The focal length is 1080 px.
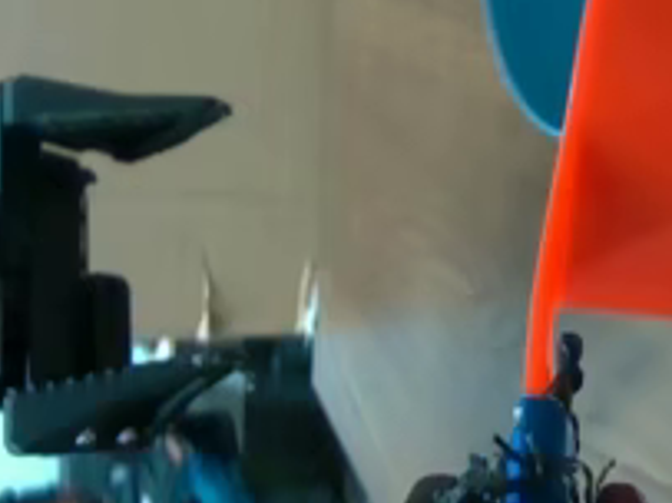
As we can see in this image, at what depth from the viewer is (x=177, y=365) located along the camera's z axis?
400mm

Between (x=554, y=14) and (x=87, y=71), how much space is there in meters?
0.74

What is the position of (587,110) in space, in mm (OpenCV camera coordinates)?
(31, -17, 128)

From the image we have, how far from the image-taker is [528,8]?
0.37 meters

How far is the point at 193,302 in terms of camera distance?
114.5cm

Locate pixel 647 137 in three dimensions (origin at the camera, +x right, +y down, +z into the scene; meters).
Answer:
(0.038, -0.014, 0.127)

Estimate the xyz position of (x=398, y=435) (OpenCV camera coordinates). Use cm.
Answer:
(5.4, 14.3, 86.8)

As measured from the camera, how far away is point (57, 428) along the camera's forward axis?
1.341ft

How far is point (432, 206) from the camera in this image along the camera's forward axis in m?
0.79

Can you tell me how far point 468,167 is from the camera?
706 mm

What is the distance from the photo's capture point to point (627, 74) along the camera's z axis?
0.416 ft

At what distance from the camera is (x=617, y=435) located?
50.5cm

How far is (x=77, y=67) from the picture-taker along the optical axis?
1.04m
